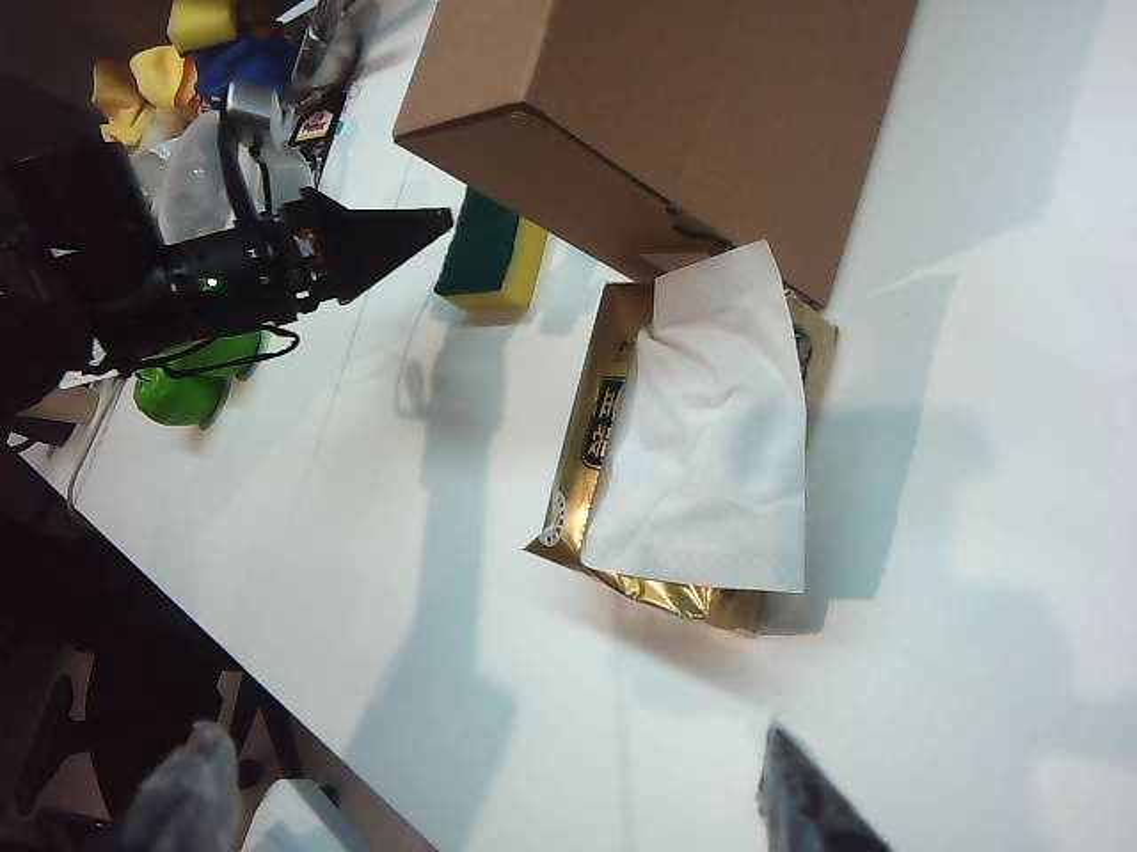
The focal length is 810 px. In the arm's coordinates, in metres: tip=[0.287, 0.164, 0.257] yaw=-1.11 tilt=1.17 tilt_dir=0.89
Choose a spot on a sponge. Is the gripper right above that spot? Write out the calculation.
Sponge: pixel (491, 267)
Spot straight below the gripper: (1079, 793)
Error right in the image ≈ -0.256 m
Error up in the image ≈ 0.297 m
Image right, in the arm's axes = (cos(yaw), sin(yaw)) = (cos(-1.11), sin(-1.11)) = (0.445, -0.896)
Image up, in the arm's axes = (-sin(yaw), cos(yaw)) = (0.896, 0.445)
Move = error right × image right + error up × image up = -0.256 × (0.445, -0.896) + 0.297 × (0.896, 0.445) = (0.152, 0.362) m
New position = tip + move = (0.287, 0.164) + (0.152, 0.362) = (0.439, 0.526) m
Distance to move = √(0.152² + 0.362²) = 0.393 m
Lined up (within 0.02 m)? 0.393 ≥ 0.02, so no
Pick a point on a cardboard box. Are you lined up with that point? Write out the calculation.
Cardboard box: pixel (649, 128)
Spot straight below the gripper: (1079, 793)
Error right in the image ≈ -0.050 m
Error up in the image ≈ 0.199 m
Image right, in the arm's axes = (cos(yaw), sin(yaw)) = (cos(-1.11), sin(-1.11)) = (0.445, -0.896)
Image up, in the arm's axes = (-sin(yaw), cos(yaw)) = (0.896, 0.445)
Move = error right × image right + error up × image up = -0.050 × (0.445, -0.896) + 0.199 × (0.896, 0.445) = (0.156, 0.133) m
New position = tip + move = (0.287, 0.164) + (0.156, 0.133) = (0.443, 0.297) m
Distance to move = √(0.156² + 0.133²) = 0.205 m
Lined up (within 0.02 m)? 0.205 ≥ 0.02, so no
